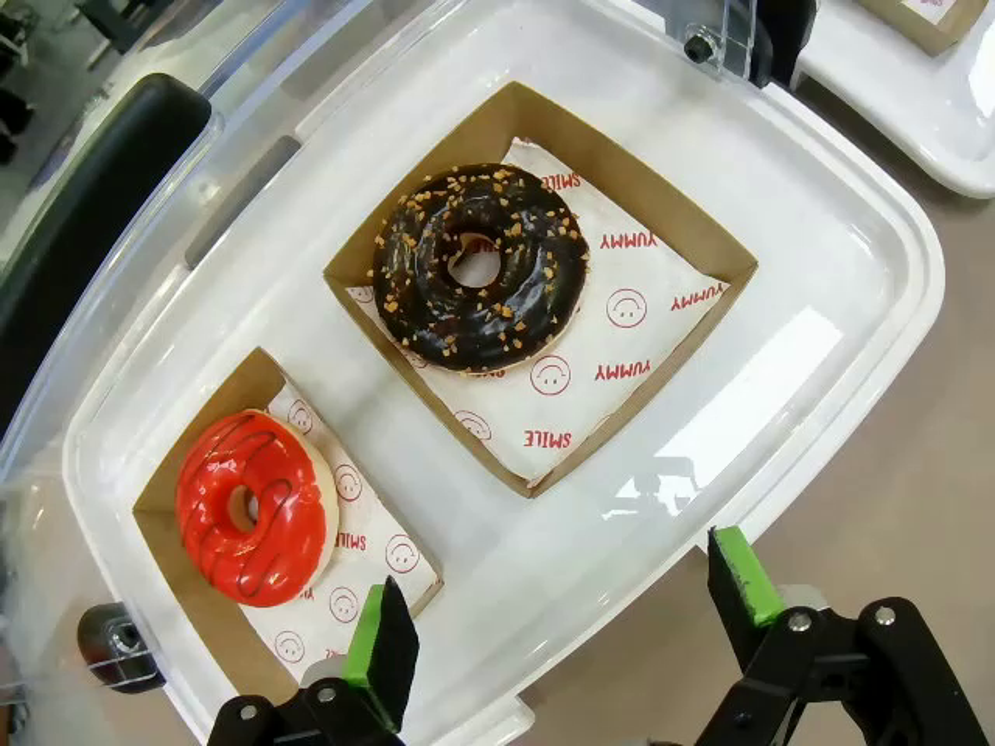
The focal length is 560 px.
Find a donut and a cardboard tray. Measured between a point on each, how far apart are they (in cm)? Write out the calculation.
Donut: pixel (246, 457), depth ≈ 24.1 cm
Cardboard tray: pixel (516, 112), depth ≈ 25.2 cm
Difference in the image plane ≈ 20.7 cm
Depth difference = 25.2 - 24.1 = 1.1 cm
Total distance = √(difference in the image plane² + depth difference²) = √(20.7² + 1.1²) = 20.7 cm
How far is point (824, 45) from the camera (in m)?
0.228
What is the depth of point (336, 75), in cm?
28.0
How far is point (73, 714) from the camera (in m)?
0.296
